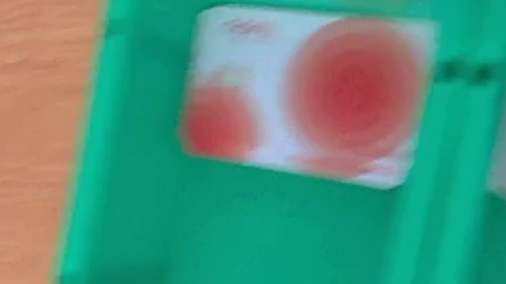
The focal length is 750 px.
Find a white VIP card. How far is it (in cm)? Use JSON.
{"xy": [308, 92], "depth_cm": 28.3}
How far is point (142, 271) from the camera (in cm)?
30.2
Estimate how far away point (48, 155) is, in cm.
35.3
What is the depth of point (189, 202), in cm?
32.2
